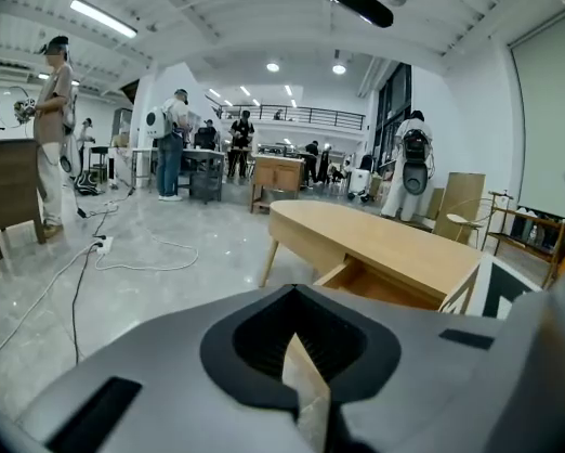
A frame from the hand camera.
**Question:** table visible?
**Answer:** Yes

**Question:** From the camera's viewpoint, is the point at (418, 222) closer in than the point at (280, 275)?
**Answer:** No

